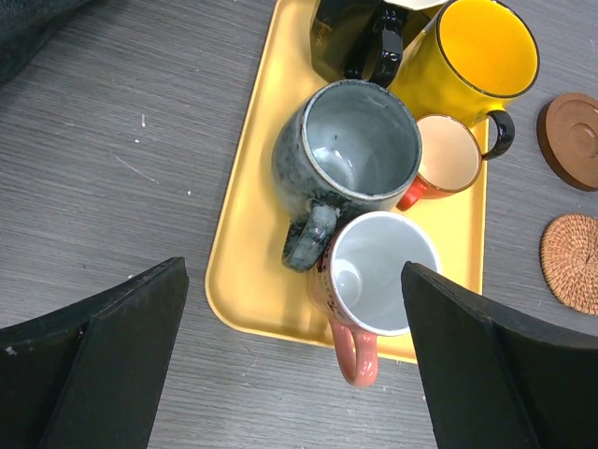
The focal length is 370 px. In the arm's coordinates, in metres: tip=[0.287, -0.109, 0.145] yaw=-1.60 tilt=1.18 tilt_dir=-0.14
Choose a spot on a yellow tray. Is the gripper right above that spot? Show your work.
Yellow tray: at (258, 296)
Spot straight below the gripper: (247, 295)
Error right in the image: about 0.008 m
Error up in the image: about 0.000 m
Image right, in the arm's axes = (cos(yaw), sin(yaw)) = (cos(-1.60), sin(-1.60)) = (-0.029, -1.000)
Image up, in the arm's axes = (-sin(yaw), cos(yaw)) = (1.000, -0.029)
Move = error right * image right + error up * image up = 0.008 * (-0.029, -1.000) + 0.000 * (1.000, -0.029) = (0.000, -0.008) m
Goal = tip + move = (0.287, -0.109) + (0.000, -0.008) = (0.287, -0.117) m
Distance to move = sqrt(0.000^2 + (-0.008)^2) = 0.008 m
Lined up (within 0.02 m)? 0.008 < 0.02, so yes
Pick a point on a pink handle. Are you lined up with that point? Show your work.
Pink handle: at (358, 365)
Spot straight below the gripper: (247, 295)
Error right in the image: about 0.054 m
Error up in the image: about -0.042 m
Image right, in the arm's axes = (cos(yaw), sin(yaw)) = (cos(-1.60), sin(-1.60)) = (-0.029, -1.000)
Image up, in the arm's axes = (-sin(yaw), cos(yaw)) = (1.000, -0.029)
Move = error right * image right + error up * image up = 0.054 * (-0.029, -1.000) + (-0.042) * (1.000, -0.029) = (-0.044, -0.053) m
Goal = tip + move = (0.287, -0.109) + (-0.044, -0.053) = (0.243, -0.162) m
Distance to move = sqrt((-0.044)^2 + (-0.053)^2) = 0.069 m
Lined up (within 0.02 m)? 0.069 >= 0.02, so no
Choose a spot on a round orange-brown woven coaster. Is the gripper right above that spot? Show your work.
Round orange-brown woven coaster: at (570, 238)
Spot straight below the gripper: (247, 295)
Error right in the image: about 0.307 m
Error up in the image: about 0.064 m
Image right, in the arm's axes = (cos(yaw), sin(yaw)) = (cos(-1.60), sin(-1.60)) = (-0.029, -1.000)
Image up, in the arm's axes = (-sin(yaw), cos(yaw)) = (1.000, -0.029)
Move = error right * image right + error up * image up = 0.307 * (-0.029, -1.000) + 0.064 * (1.000, -0.029) = (0.055, -0.309) m
Goal = tip + move = (0.287, -0.109) + (0.055, -0.309) = (0.342, -0.418) m
Distance to move = sqrt(0.055^2 + (-0.309)^2) = 0.314 m
Lined up (within 0.02 m)? 0.314 >= 0.02, so no
